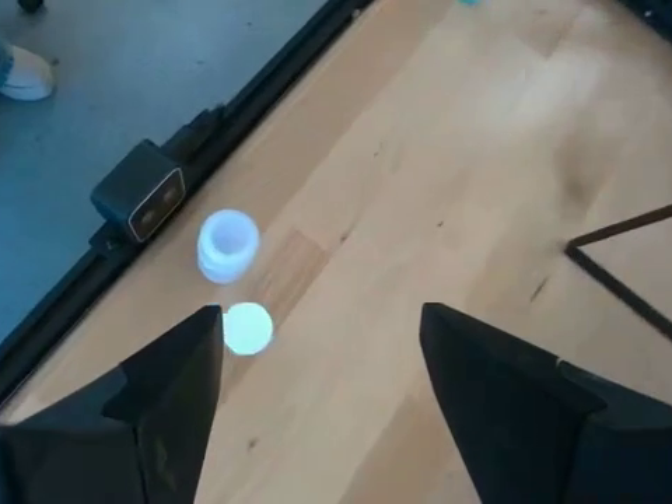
I need to line up with the white bottle located at (226,241). How far sideways? I need it in mm. Roughly is fine. -> 41mm to the left
Which way is the pale green bottle located at (247,326) from the gripper, left or right? -> left
